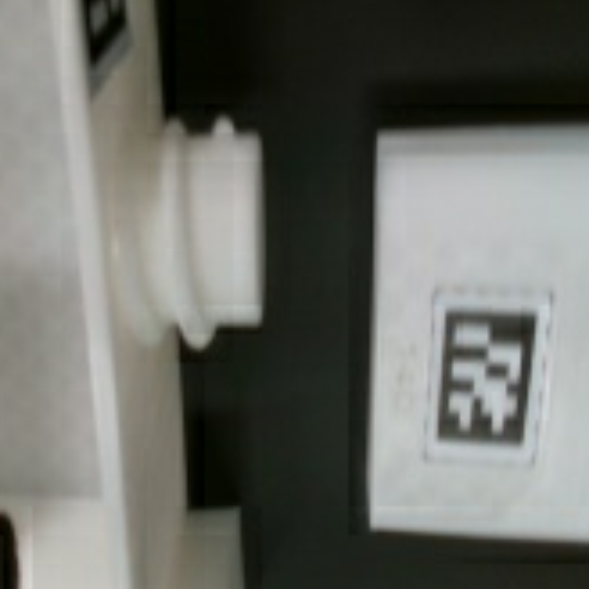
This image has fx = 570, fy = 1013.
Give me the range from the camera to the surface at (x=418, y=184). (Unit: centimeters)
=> 13 centimeters.
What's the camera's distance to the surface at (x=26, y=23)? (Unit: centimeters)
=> 13 centimeters.
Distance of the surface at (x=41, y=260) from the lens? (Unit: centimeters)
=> 14 centimeters.
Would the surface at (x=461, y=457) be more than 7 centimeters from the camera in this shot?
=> Yes.
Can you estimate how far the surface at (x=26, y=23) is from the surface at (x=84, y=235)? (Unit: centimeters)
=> 5 centimeters.
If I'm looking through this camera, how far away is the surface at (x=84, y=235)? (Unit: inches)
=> 4 inches.
